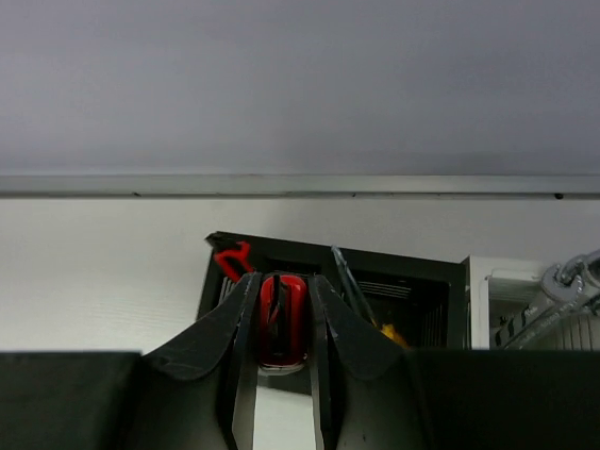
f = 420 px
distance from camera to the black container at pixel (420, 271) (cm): 31.1
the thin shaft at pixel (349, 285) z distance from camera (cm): 30.9
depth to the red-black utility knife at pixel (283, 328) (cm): 11.5
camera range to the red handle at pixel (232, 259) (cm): 30.7
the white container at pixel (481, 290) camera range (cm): 30.1
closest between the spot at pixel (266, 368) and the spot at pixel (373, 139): spot at pixel (266, 368)
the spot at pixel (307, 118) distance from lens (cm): 39.3
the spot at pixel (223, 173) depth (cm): 50.2
